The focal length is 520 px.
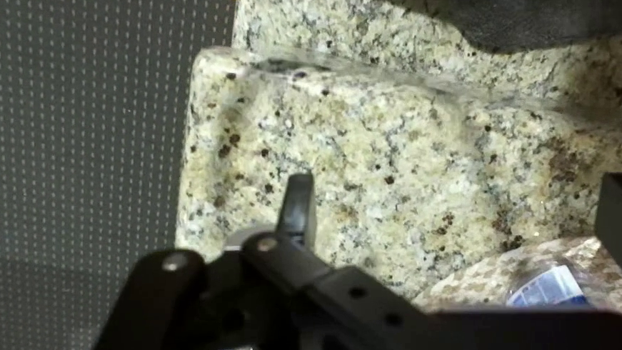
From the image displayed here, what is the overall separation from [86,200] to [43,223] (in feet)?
0.470

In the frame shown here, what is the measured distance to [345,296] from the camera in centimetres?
9.2

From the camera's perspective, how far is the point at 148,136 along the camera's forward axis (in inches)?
54.45

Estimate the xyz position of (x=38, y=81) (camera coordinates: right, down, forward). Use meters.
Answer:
(-0.664, -0.231, 1.345)

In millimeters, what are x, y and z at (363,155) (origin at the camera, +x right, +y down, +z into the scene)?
(33, -13, 331)

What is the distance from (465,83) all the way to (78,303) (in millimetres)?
1512

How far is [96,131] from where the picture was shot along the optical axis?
1.389 m

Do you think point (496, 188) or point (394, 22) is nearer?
point (496, 188)

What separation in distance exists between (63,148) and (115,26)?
362 millimetres

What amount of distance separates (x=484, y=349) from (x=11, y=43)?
147.8 centimetres

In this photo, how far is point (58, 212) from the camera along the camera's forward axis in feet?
4.911

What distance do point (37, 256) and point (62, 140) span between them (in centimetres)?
37.3

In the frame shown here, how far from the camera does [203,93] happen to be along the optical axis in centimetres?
32.4

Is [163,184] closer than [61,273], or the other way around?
[163,184]

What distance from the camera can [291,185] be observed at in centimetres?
14.7

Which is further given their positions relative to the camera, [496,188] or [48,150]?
[48,150]

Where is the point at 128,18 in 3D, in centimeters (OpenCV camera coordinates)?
(-42.7, -37.1, 126.1)

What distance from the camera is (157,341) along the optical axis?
9.0 cm

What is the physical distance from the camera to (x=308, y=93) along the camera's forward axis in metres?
0.318

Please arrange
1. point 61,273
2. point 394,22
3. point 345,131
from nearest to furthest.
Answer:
point 345,131 < point 394,22 < point 61,273

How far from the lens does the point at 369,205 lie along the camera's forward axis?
34.5 centimetres

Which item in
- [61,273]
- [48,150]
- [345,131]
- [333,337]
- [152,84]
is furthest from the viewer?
[61,273]

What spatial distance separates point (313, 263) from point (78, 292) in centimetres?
166.8
